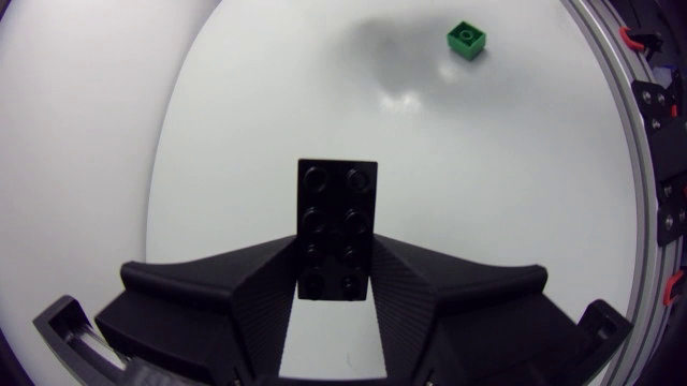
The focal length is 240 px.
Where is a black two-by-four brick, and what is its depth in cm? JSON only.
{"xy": [338, 219], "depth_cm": 9.9}
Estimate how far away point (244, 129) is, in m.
0.341
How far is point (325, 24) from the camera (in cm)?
31.5
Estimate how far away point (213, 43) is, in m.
0.501
